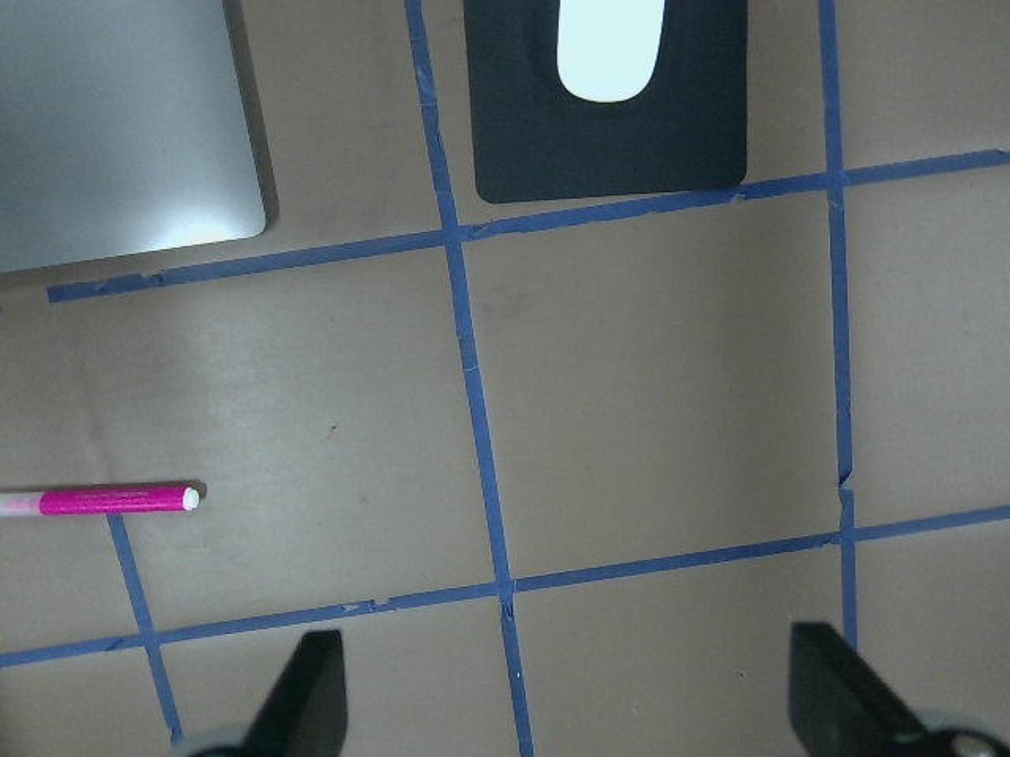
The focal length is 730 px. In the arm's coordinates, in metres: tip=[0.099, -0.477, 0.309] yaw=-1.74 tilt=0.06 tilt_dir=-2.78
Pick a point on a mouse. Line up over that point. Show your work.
Mouse: pixel (608, 38)
Where the gripper would land: (513, 390)
Gap right in the picture ≈ 0.058 m
Gap up in the picture ≈ 0.205 m
Picture right, in the arm's axes = (cos(yaw), sin(yaw)) = (cos(-1.74), sin(-1.74)) = (-0.168, -0.986)
Picture up, in the arm's axes = (-sin(yaw), cos(yaw)) = (0.986, -0.168)
Move = gap right × picture right + gap up × picture up = 0.058 × (-0.168, -0.986) + 0.205 × (0.986, -0.168) = (0.192, -0.092) m
New position = tip + move = (0.099, -0.477) + (0.192, -0.092) = (0.291, -0.569) m
Distance to move = √(0.192² + (-0.092)²) = 0.213 m
Lined up to begin with (within 0.02 m)? 0.213 ≥ 0.02, so no
